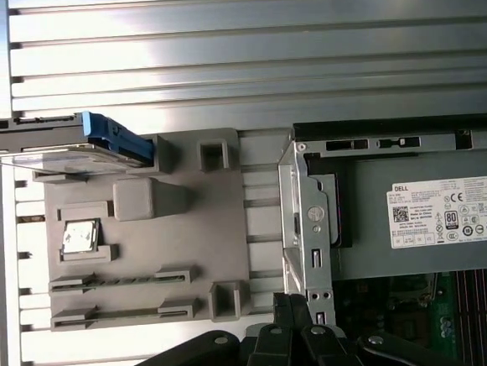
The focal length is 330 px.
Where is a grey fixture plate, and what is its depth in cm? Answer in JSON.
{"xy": [193, 227], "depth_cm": 36.5}
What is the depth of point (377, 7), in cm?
38.7
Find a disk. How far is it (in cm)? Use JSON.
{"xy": [85, 148], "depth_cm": 22.8}
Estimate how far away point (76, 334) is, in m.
0.36
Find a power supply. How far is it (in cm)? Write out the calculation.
Position in the image: (419, 220)
Edges: (422, 153), (431, 271)
Apparent size = sqrt((431 - 422)^2 + (271 - 153)^2) = 118 px
Real size ≈ 7.8 cm
Depth = focal length * real size / apparent size = 330 * 7.8 / 118 = 21.8 cm
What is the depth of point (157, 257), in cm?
36.2
